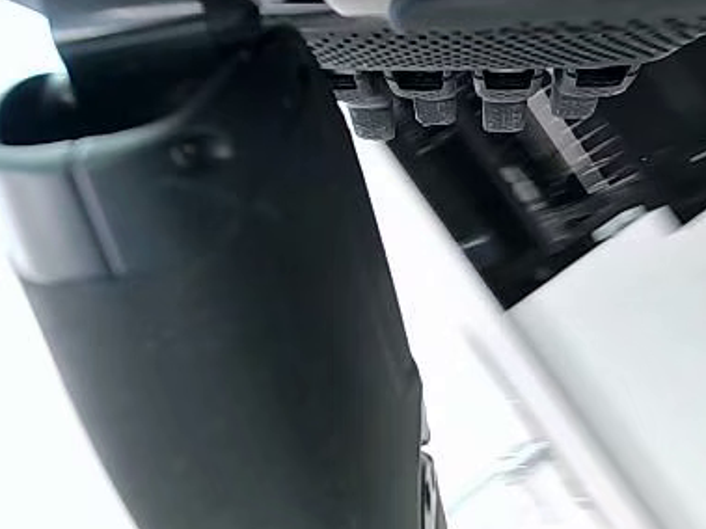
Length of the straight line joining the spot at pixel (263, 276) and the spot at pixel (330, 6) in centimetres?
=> 3.4 cm
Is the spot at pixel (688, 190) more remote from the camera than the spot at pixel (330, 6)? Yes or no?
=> yes
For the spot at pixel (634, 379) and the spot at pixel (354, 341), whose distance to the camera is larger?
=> the spot at pixel (634, 379)
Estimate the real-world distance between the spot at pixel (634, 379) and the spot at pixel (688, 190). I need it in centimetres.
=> 25.4 cm
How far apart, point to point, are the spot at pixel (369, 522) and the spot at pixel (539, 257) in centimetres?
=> 65.5 cm
